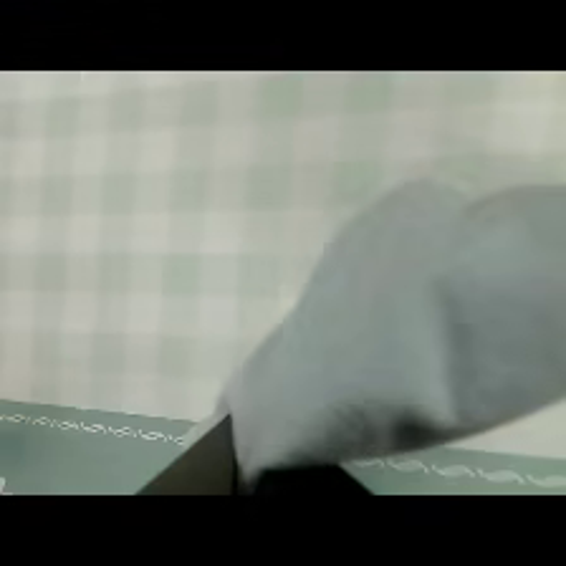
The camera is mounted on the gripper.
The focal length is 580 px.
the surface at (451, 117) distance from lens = 45.8 centimeters
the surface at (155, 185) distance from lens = 56.5 centimeters
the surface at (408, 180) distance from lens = 47.3 centimeters
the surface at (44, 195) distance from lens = 62.0 centimeters
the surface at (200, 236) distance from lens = 54.7 centimeters
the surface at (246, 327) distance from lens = 53.2 centimeters
